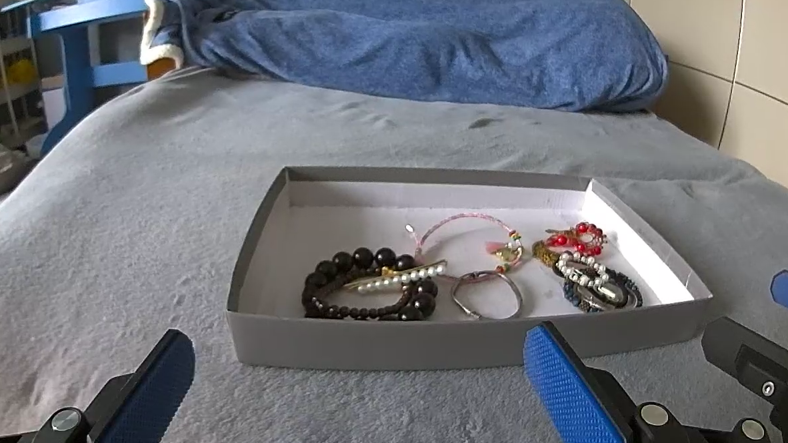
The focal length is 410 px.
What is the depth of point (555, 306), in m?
0.241
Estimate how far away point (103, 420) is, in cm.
6.3
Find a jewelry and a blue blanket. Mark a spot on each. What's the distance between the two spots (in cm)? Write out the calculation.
Jewelry: at (333, 274), depth ≈ 25.5 cm
Blue blanket: at (525, 38), depth ≈ 93.2 cm
Gap in the image plane ≈ 66.4 cm
Depth gap = 93.2 - 25.5 = 67.7 cm
Distance = sqrt(gap in the image plane^2 + depth gap^2) = sqrt(66.4^2 + 67.7^2) = 94.8 cm
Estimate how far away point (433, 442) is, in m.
0.158
